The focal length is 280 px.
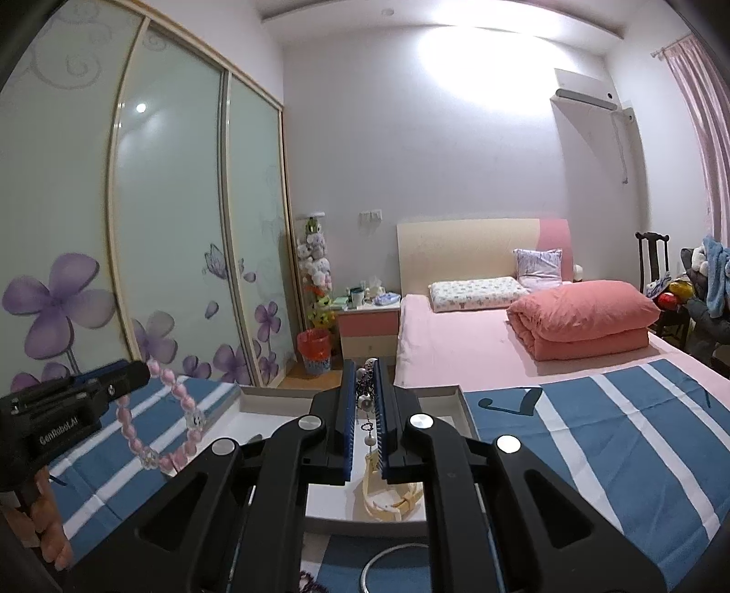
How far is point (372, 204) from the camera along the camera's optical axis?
84.67 inches

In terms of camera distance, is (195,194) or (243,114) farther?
(243,114)

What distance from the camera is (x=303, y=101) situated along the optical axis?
2046 mm

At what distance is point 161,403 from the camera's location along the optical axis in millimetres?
383

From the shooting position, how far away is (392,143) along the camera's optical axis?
6.634 feet

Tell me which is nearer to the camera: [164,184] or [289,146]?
[164,184]

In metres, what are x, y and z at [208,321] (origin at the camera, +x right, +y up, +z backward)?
(-0.808, -0.131, -1.296)

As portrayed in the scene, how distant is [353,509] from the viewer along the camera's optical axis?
20.5cm

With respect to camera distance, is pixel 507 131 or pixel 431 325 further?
pixel 507 131

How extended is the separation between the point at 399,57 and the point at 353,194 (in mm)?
1407

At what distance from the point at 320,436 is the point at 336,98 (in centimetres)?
261.9

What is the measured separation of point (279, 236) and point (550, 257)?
2127 mm

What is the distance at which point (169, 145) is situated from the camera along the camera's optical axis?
3.114 ft

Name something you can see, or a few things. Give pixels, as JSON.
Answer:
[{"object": "dark beaded chain", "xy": [367, 411]}, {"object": "large metal hoop", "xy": [388, 566]}, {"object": "cream-yellow band", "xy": [388, 497]}]

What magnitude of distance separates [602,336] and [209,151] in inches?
83.91

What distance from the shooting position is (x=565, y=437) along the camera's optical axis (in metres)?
0.24

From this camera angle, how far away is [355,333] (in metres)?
2.03

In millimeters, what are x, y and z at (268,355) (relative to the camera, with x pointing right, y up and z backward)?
(-660, -410, -1834)
